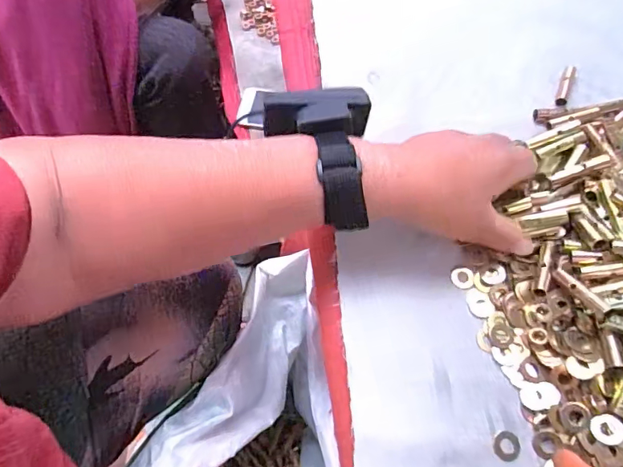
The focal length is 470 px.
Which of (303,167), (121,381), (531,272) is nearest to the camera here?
(303,167)

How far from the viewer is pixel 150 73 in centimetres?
68.0

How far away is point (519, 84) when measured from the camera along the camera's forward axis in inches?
16.52

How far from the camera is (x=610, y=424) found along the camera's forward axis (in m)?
0.278

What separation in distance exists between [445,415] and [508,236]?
0.125m

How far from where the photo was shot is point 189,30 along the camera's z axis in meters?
0.705

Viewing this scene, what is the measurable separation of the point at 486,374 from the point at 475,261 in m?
0.078

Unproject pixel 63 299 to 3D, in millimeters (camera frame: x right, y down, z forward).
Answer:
(-151, 40, 287)

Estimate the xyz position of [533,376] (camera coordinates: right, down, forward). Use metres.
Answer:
(0.141, 0.091, 0.298)

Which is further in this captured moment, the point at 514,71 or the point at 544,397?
the point at 514,71

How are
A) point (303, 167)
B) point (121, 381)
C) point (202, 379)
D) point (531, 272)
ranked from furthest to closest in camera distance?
point (202, 379) → point (121, 381) → point (531, 272) → point (303, 167)

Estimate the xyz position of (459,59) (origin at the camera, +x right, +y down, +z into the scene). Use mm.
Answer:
(136, -159, 431)

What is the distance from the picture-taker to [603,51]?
1.442ft

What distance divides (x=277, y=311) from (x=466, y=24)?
352 mm

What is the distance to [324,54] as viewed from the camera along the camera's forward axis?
0.422 metres

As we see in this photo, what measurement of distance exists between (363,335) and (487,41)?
0.303 meters

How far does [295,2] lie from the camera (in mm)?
464

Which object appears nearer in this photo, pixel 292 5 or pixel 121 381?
pixel 121 381

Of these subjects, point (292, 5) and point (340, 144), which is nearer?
point (340, 144)

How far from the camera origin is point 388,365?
310 mm

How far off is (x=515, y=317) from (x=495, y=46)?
0.858ft

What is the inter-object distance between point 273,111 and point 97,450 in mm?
305

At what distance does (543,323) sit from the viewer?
306 millimetres
